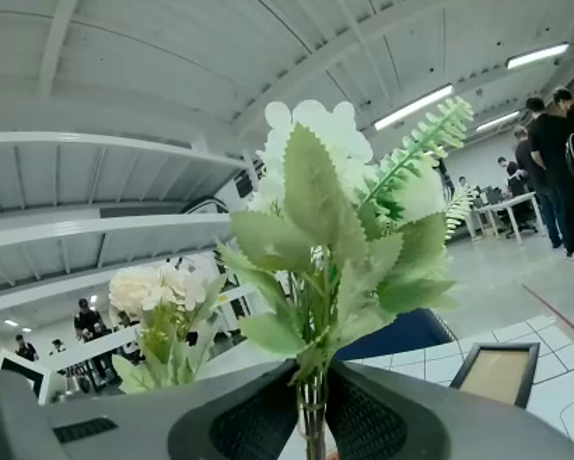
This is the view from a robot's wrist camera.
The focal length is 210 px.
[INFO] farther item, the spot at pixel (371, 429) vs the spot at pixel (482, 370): The spot at pixel (482, 370)
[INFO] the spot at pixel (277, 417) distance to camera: 0.072 meters
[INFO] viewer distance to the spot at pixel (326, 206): 0.084 meters
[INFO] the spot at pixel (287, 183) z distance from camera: 0.086 meters
